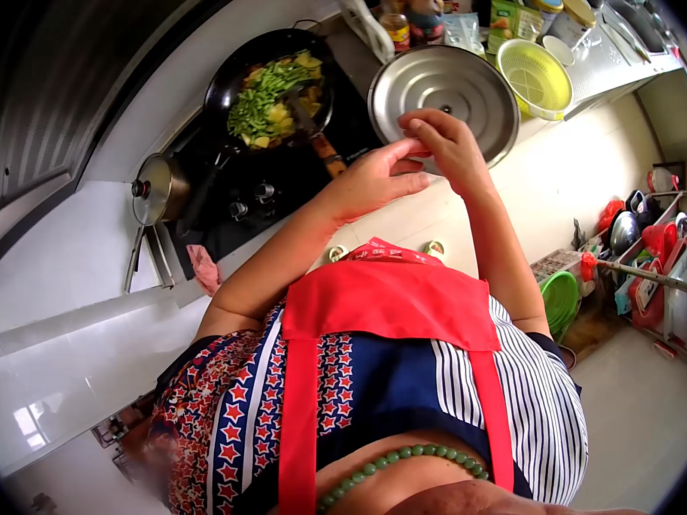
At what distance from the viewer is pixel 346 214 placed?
27.1 cm

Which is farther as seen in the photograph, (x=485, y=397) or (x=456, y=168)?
(x=456, y=168)

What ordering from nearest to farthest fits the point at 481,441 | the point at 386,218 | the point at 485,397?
the point at 481,441 < the point at 485,397 < the point at 386,218

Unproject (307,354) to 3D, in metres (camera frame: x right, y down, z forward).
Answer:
(-0.028, 0.075, 0.195)

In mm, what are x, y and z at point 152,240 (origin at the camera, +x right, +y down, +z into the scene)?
(-681, -61, 765)

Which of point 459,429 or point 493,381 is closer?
point 459,429

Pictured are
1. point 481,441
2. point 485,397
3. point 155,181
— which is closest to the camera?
point 481,441

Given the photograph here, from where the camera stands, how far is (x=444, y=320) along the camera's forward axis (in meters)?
0.224

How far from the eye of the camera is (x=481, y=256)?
0.322 metres

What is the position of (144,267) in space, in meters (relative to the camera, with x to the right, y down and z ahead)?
(-0.649, 0.034, 0.684)

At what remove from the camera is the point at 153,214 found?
571mm

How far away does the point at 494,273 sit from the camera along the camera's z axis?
30.8 cm

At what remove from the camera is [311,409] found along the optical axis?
0.153 metres

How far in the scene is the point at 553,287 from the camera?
3.287 ft

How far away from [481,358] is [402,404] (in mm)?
85

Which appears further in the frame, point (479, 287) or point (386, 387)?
point (479, 287)

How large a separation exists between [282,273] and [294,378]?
151 mm

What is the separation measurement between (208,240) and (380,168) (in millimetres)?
876

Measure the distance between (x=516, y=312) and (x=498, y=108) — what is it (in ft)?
1.333

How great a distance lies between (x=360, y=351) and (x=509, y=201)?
1425 millimetres

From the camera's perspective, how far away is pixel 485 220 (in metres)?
0.278

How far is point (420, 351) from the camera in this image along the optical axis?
19.0 centimetres

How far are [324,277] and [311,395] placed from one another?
140mm
